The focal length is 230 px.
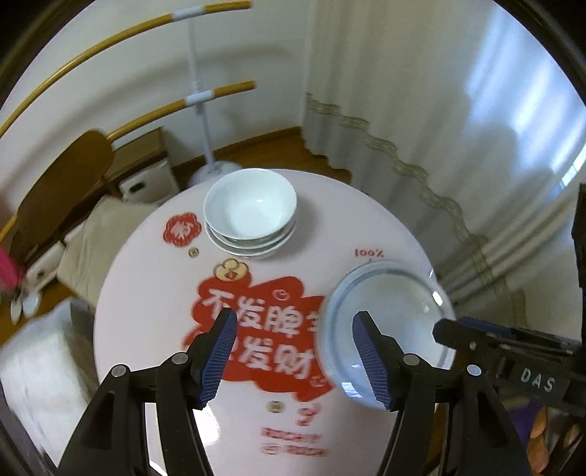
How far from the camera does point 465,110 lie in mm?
505

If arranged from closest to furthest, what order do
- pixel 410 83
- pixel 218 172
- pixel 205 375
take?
pixel 205 375 < pixel 410 83 < pixel 218 172

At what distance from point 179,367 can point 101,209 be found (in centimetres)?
102.2

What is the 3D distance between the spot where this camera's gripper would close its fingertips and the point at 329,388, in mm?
232

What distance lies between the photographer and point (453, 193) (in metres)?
0.725

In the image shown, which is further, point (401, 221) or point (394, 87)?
point (401, 221)

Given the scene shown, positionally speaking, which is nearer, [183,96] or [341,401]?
[341,401]

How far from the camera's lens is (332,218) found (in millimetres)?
444

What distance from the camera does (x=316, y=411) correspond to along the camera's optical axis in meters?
0.273

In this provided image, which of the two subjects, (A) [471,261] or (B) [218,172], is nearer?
(A) [471,261]

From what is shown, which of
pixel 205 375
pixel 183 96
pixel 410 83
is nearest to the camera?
pixel 205 375

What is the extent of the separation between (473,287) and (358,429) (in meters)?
0.788

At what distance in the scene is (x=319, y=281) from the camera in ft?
1.239

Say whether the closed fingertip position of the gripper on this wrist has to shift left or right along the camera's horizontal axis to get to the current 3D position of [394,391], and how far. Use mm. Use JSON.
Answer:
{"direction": "right", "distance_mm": 36}

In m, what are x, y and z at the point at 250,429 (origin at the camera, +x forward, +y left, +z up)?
(0.253, 0.058, -0.242)

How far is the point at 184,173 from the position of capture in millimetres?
1429

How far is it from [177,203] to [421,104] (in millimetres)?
906

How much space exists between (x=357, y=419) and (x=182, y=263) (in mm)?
383

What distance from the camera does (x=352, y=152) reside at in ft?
3.557

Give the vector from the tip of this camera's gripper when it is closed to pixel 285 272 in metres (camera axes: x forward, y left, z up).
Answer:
(0.251, 0.010, 0.007)

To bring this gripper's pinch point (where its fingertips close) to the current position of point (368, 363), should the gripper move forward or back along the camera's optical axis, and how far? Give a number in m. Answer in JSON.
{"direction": "back", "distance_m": 0.041}

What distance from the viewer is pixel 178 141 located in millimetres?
1243

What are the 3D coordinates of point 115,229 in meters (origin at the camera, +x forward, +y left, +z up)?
(0.667, 0.652, 0.100)

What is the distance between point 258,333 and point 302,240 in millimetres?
180

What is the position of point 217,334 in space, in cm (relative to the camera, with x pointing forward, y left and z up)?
(9.5, 3.3, -3.5)

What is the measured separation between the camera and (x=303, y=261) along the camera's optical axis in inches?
15.48
